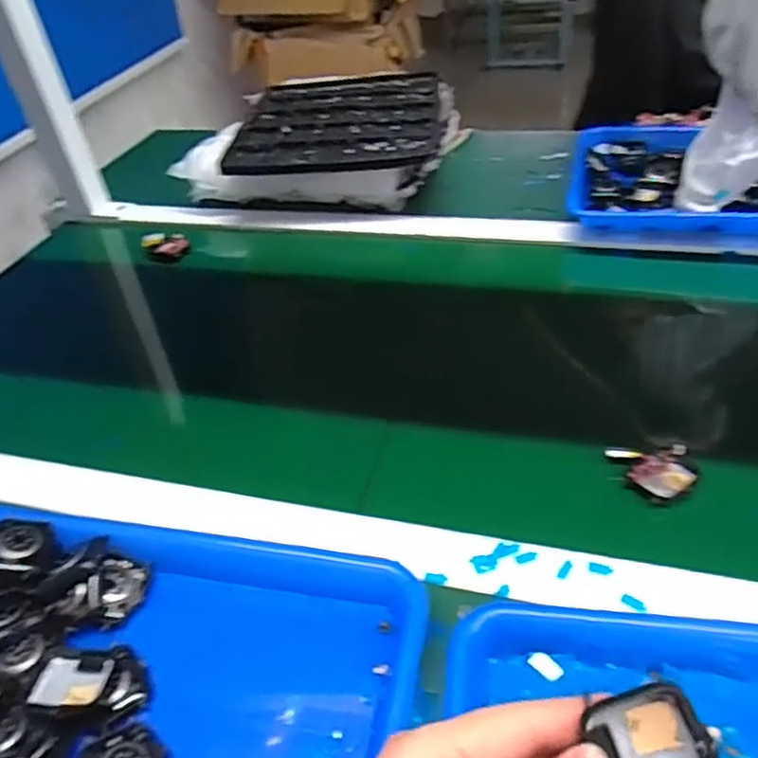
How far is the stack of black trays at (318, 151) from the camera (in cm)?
88.4
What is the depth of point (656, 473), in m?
0.438
